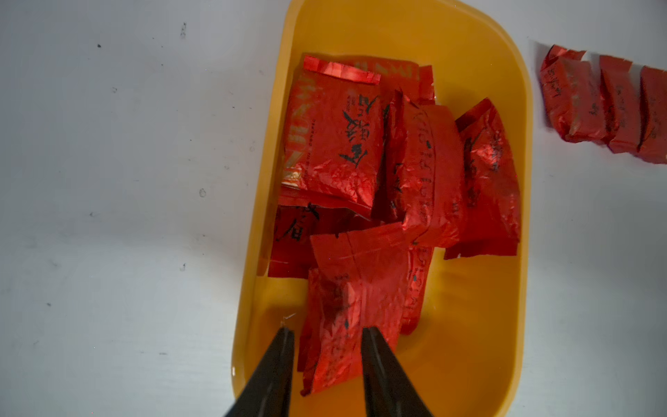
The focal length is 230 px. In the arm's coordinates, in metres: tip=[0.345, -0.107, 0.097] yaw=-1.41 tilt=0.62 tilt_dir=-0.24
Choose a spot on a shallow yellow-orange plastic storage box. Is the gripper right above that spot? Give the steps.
Shallow yellow-orange plastic storage box: pixel (459, 357)
Going straight down, the gripper lands at: (322, 324)
Gap right in the image ≈ 0.114 m
Gap up in the image ≈ -0.048 m
Image right, in the arm's axes = (cos(yaw), sin(yaw)) = (cos(-1.41), sin(-1.41)) = (0.160, -0.987)
Image up, in the arm's axes = (-sin(yaw), cos(yaw)) = (0.987, 0.160)
Move = gap right × image right + gap up × image up = 0.114 × (0.160, -0.987) + (-0.048) × (0.987, 0.160) = (-0.029, -0.120) m
Target = tip + move = (0.345, -0.107) + (-0.029, -0.120) = (0.316, -0.227) m
Length of the move = √((-0.029)² + (-0.120)²) = 0.123 m
Lined up (within 0.02 m)? 0.123 ≥ 0.02, so no
